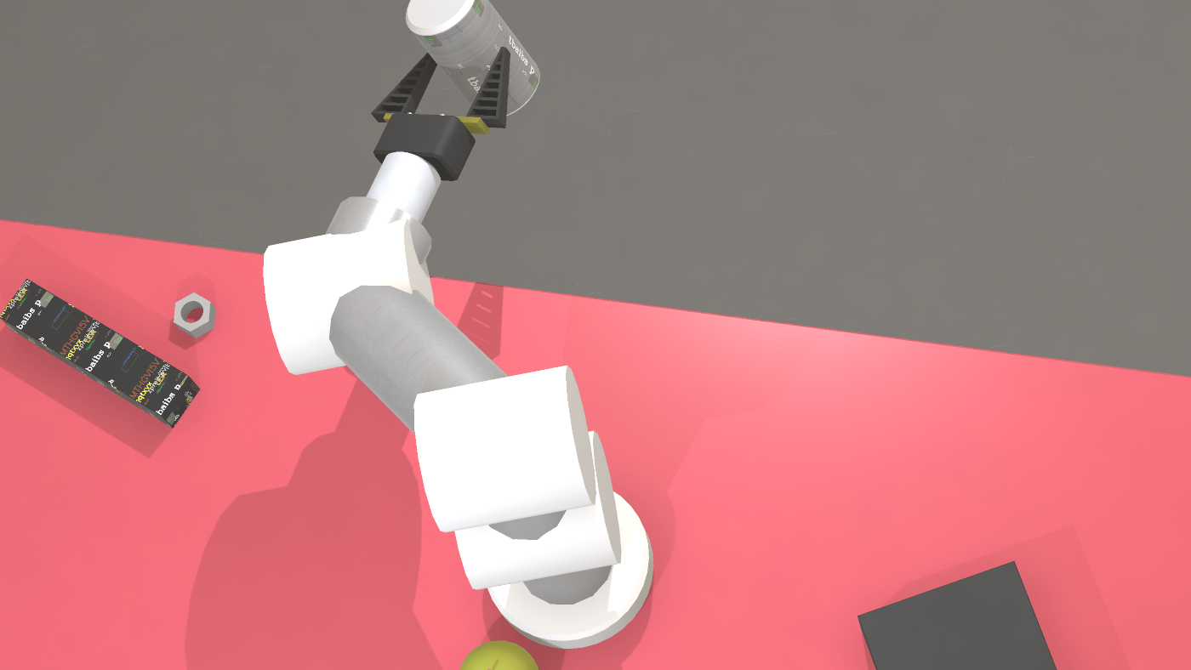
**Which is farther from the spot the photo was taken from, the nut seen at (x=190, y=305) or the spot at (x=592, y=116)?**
The spot at (x=592, y=116) is deeper.

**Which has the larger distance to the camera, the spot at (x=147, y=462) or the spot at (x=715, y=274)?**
The spot at (x=715, y=274) sits farther back.

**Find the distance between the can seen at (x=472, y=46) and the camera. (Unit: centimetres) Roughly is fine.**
Close to 224 cm.

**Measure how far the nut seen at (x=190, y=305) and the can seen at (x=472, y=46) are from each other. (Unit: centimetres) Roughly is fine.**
About 37 cm apart.

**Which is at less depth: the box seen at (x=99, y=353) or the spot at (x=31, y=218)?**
The box seen at (x=99, y=353) is closest.

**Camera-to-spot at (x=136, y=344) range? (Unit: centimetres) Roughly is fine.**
It's roughly 238 cm from the lens.

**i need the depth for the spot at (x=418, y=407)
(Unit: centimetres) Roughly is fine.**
Looks like 201 cm.

